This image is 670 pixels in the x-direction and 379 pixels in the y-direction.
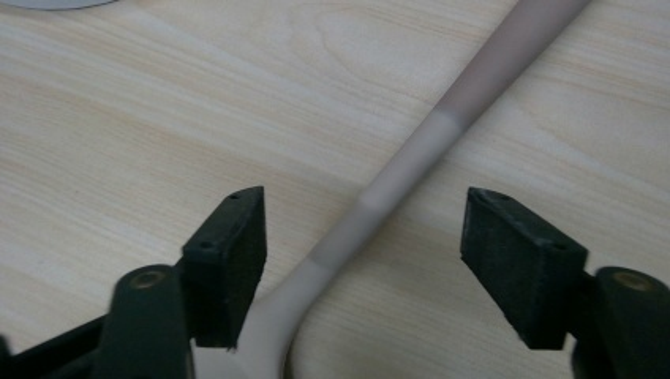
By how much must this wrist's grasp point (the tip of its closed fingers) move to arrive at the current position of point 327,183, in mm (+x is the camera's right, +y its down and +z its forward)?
(-11, -9, 27)

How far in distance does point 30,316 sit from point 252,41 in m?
0.151

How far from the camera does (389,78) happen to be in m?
0.143

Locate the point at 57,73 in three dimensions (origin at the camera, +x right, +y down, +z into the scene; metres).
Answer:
(-0.128, -0.054, 0.158)

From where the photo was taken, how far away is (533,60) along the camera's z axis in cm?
13.7

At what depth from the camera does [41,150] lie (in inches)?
6.06

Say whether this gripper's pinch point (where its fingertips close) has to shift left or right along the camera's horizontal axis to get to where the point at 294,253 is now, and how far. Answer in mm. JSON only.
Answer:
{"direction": "left", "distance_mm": 25}

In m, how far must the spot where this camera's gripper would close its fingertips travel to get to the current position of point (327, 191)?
0.030

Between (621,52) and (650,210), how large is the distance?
0.063 m

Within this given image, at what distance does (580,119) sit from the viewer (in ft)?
0.438

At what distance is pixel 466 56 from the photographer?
5.55 inches

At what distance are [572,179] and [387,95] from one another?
0.258ft

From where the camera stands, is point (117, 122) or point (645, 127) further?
point (117, 122)

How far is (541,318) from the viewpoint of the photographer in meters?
0.070

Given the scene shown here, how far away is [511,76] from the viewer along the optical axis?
136mm

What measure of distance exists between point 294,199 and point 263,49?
6.7cm

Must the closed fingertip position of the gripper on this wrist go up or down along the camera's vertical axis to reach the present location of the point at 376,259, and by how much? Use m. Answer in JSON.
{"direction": "down", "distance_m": 0.021}

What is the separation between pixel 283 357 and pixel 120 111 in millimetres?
127

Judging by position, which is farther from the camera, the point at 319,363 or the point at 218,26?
the point at 218,26

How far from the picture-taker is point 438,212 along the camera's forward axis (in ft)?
0.441

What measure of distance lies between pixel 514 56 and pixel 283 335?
0.468 feet

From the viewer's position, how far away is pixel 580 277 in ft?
0.220

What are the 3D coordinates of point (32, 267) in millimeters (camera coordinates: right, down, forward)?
(-131, 34, 148)

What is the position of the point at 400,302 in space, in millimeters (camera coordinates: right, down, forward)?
(25, 44, 132)
